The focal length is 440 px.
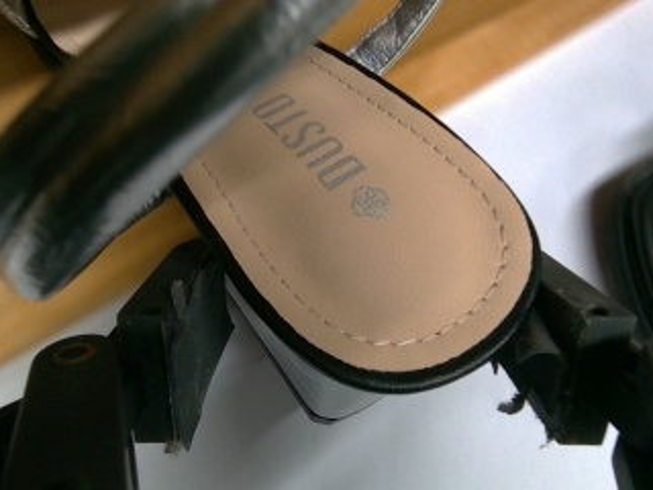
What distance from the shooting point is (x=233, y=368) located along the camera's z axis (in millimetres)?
133

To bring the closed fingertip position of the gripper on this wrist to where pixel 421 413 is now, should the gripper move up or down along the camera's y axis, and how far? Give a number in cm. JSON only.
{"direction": "down", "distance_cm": 4.4}

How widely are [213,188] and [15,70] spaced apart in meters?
0.117

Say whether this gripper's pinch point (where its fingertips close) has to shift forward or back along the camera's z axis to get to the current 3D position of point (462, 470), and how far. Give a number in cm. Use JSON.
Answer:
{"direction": "forward", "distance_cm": 2.0}

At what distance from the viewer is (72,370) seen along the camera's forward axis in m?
0.060

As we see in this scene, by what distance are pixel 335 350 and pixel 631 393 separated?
0.144 feet

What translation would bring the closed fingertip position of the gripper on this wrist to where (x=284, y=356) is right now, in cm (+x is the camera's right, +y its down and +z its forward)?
(-1.9, 2.5, 1.4)

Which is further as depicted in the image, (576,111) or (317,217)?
(576,111)

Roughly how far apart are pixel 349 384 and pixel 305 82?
66 mm

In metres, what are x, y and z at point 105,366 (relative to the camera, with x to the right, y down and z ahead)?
(-0.031, 0.017, 0.061)

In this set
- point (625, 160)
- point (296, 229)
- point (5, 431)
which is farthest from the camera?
point (625, 160)

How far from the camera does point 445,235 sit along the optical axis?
0.078 metres

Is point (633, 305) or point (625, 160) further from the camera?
point (625, 160)

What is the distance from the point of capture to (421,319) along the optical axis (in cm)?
7.1

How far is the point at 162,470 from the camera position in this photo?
0.400ft

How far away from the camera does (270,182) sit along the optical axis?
0.282ft

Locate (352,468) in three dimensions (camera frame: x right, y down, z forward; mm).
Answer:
(7, 65, 129)

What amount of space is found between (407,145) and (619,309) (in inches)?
1.82

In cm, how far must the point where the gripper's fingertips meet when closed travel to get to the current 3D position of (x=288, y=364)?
3.6

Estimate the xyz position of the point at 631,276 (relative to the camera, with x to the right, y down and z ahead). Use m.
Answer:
(0.098, 0.010, 0.144)

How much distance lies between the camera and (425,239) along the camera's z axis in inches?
3.07

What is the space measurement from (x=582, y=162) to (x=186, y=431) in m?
0.173

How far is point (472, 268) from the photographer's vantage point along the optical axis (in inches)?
2.97

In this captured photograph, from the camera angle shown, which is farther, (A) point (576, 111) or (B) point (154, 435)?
(A) point (576, 111)

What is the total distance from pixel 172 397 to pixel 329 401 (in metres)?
0.067

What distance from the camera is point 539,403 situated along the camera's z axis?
7.6 cm

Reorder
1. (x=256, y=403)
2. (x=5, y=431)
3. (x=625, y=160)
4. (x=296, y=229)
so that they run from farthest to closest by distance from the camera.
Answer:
(x=625, y=160) > (x=256, y=403) > (x=296, y=229) > (x=5, y=431)
